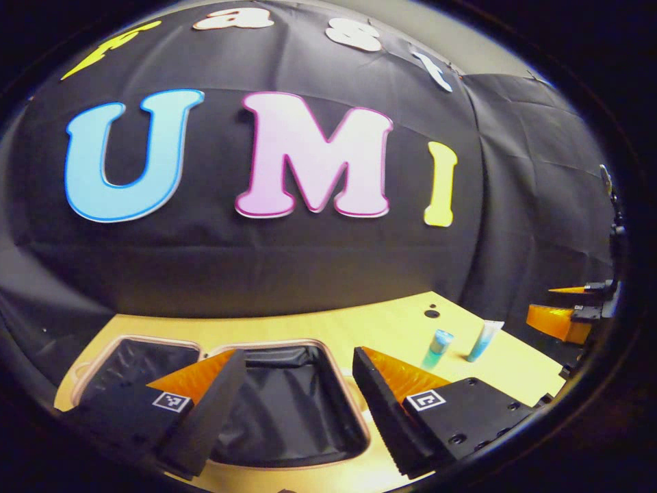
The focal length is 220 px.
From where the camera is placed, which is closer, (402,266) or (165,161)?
(165,161)

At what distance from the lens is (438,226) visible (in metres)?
0.621

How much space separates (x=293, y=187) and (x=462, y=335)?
619mm

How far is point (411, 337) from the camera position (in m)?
0.505

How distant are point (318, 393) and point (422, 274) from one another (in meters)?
0.526

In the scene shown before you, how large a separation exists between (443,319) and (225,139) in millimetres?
776

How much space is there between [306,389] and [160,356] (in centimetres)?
29.3

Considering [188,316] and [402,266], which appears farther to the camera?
[402,266]

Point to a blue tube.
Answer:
(483, 340)

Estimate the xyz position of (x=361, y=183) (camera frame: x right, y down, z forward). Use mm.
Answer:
(77, -161, 474)

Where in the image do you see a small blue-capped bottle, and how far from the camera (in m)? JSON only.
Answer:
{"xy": [438, 346], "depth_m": 0.335}

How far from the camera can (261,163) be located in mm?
377

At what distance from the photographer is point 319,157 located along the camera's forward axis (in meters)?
0.421

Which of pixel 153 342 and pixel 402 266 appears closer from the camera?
pixel 153 342

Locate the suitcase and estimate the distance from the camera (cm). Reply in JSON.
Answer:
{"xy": [285, 411], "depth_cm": 25.0}

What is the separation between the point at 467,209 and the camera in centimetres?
66.1

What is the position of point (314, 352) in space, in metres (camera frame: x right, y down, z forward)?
(-0.020, 0.230, 0.372)

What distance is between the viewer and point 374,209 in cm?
50.9

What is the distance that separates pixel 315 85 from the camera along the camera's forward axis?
380 mm

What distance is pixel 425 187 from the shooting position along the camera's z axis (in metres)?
0.554
